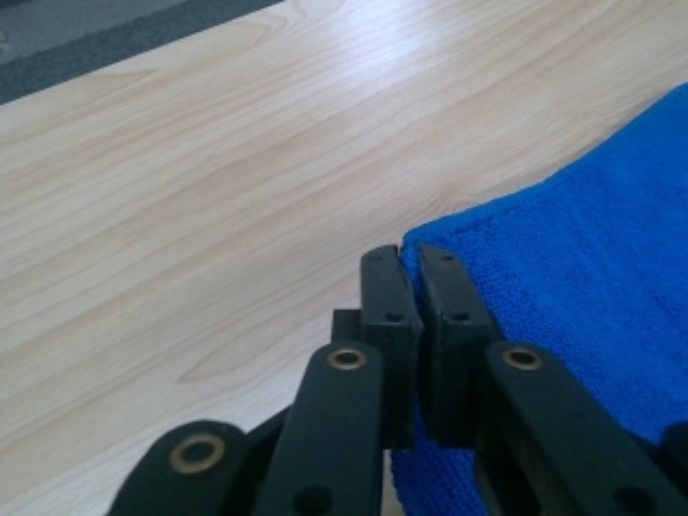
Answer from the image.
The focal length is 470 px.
> Give me the depth of pixel 564,108. Use inches.
9.7 inches
> From this vantage point, how far off is pixel 355,54? Use inches.
10.5 inches
> how far away is pixel 237,29 from the camera in this shot
Use inches.
10.8 inches
> From where this photo was taken, how far away is pixel 211,185? Use inches.
8.8 inches
> Could you estimate how much farther pixel 671,304 is from the camera than pixel 615,480? Use inches.
5.7 inches
> Is pixel 61,145 less than 4 inches away from where the picture was taken? Answer yes or no.
no
